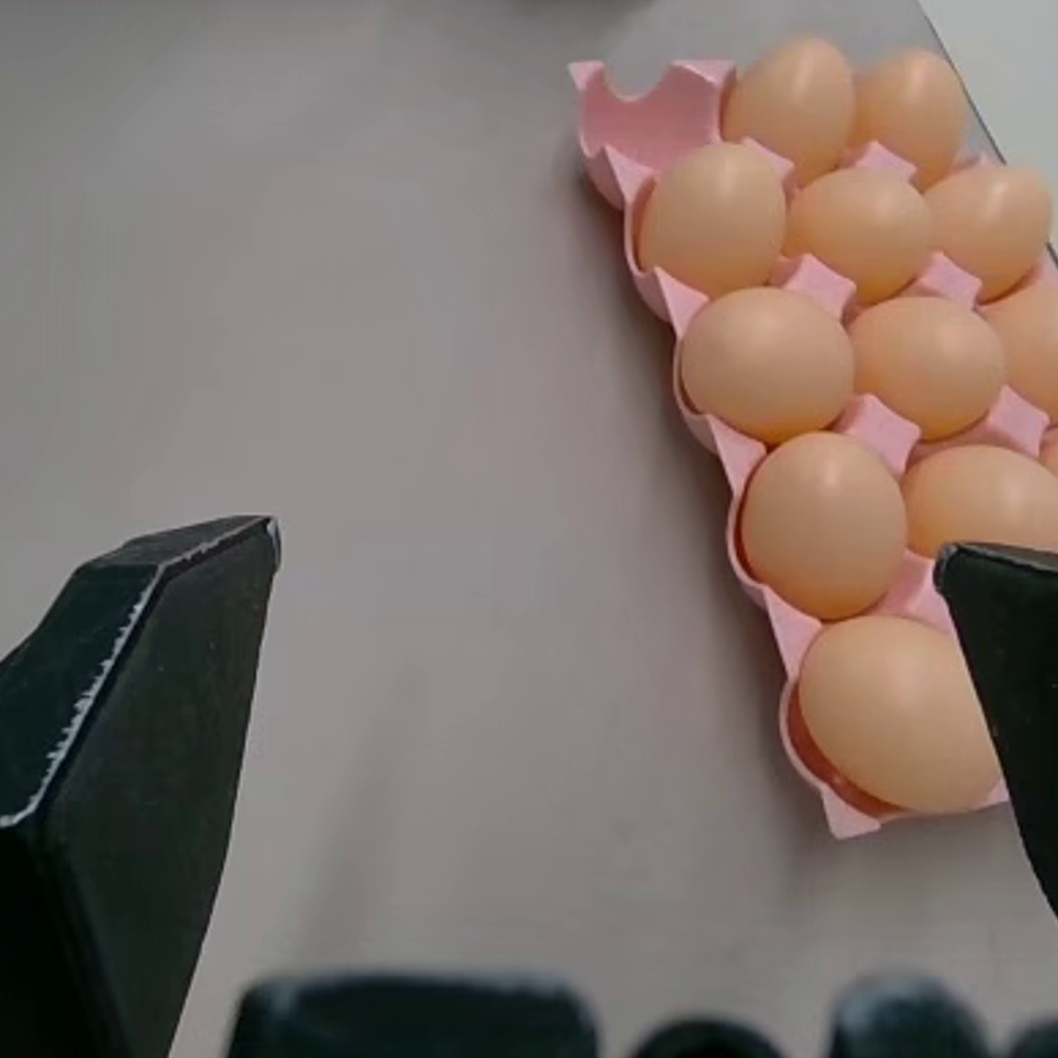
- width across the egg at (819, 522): 3.9 cm
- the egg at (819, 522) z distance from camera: 24.4 cm
